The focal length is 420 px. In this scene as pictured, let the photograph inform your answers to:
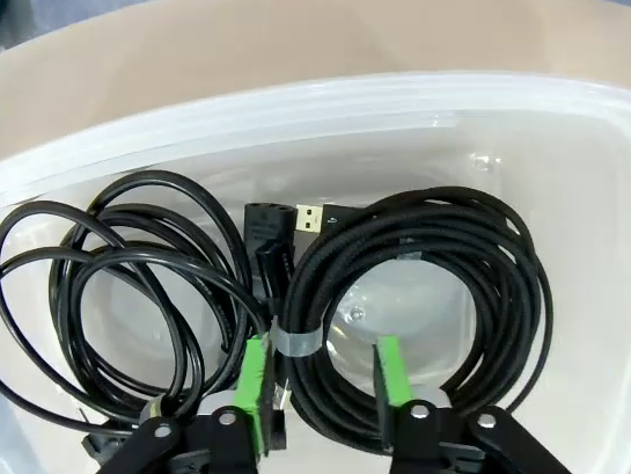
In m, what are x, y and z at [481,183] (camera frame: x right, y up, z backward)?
(0.081, 0.027, -0.194)

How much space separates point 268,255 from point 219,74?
0.313 feet

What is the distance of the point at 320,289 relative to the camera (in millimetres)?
167

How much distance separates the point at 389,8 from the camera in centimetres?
18.7

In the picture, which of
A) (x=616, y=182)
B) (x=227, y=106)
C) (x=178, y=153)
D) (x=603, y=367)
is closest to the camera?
(x=227, y=106)

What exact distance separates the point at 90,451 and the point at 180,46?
0.23 m

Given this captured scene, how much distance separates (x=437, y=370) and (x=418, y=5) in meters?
0.20

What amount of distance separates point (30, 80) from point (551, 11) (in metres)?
0.30

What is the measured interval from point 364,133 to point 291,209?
0.155 ft

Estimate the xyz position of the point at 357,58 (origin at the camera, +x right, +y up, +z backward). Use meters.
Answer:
(0.020, 0.088, -0.195)

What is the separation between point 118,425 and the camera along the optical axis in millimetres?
197

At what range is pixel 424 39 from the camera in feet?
0.63

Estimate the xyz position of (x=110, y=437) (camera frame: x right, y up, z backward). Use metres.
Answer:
(-0.119, -0.114, -0.203)

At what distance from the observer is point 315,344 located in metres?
0.17

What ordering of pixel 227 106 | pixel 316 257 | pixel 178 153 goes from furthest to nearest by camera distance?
pixel 178 153 > pixel 316 257 > pixel 227 106

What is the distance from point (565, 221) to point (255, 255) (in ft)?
0.57

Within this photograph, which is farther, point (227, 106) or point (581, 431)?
point (581, 431)

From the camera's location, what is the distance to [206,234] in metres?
0.19

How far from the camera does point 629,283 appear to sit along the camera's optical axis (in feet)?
0.74

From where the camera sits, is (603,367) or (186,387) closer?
(186,387)

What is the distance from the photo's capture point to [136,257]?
15.7cm

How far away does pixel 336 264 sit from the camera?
16.5 centimetres
